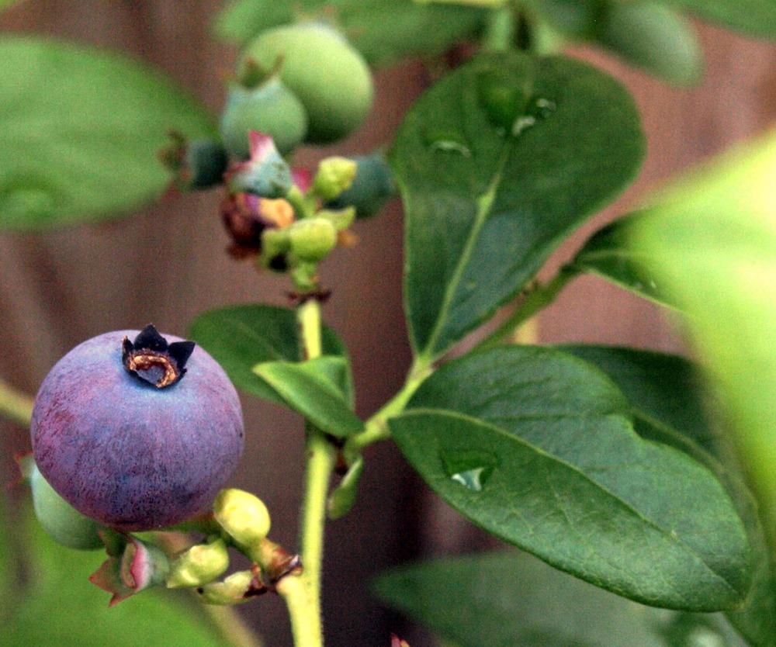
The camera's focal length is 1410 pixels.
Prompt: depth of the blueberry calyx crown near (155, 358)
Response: Roughly 3.6 inches

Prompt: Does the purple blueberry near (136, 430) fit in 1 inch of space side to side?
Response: Yes

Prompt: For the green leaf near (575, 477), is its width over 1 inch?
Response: No

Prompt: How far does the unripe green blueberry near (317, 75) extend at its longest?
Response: Roughly 0.5 inches

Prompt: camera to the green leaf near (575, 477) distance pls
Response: Roughly 4.1 inches

